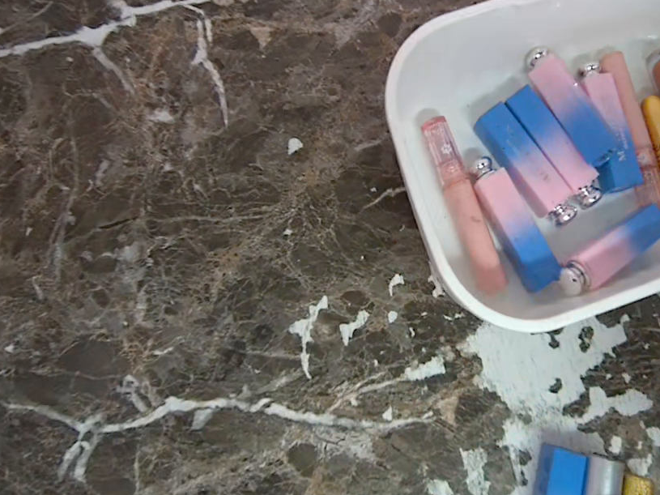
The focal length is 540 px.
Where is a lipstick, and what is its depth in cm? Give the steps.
Pixel: (463, 206)
Edges: (431, 118), (495, 292)
Size in the image = √((495 − 431)² + (292 − 118)²) = 185 px
True size ≈ 10.6 cm
Distance from the camera = focal length × true size / size in the image = 540 × 10.6 / 185 = 30.9 cm
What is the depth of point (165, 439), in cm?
29.5
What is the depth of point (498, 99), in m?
0.357
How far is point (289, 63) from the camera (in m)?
0.351
